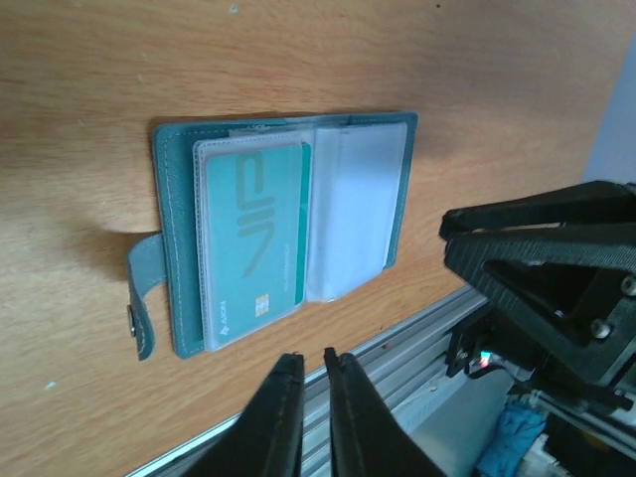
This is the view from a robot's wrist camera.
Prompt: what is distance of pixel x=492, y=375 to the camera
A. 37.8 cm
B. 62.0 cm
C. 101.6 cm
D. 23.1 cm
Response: B

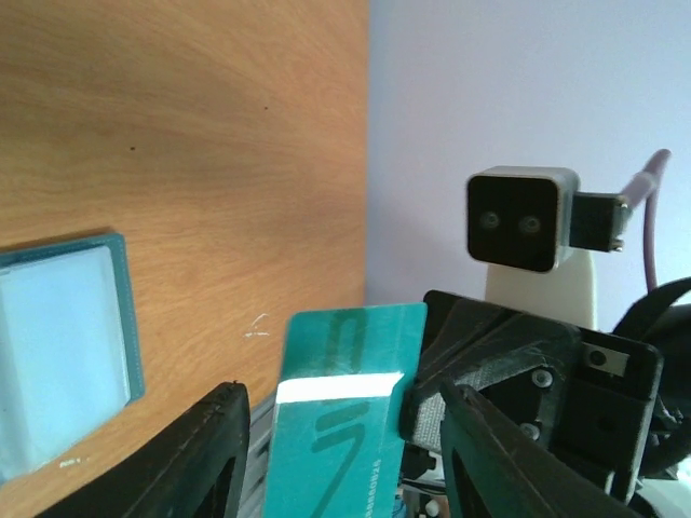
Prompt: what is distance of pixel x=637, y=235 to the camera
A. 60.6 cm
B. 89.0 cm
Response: A

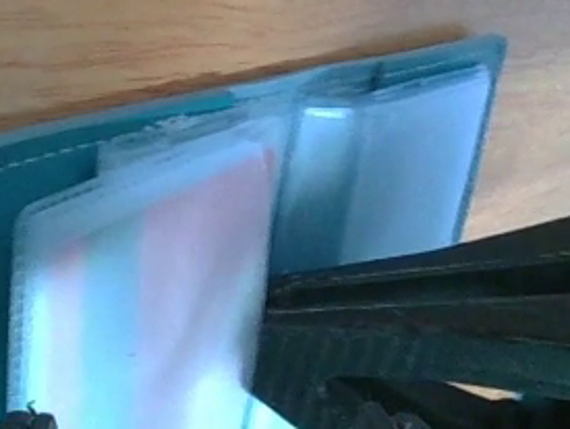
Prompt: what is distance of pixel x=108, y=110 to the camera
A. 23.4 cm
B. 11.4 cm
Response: B

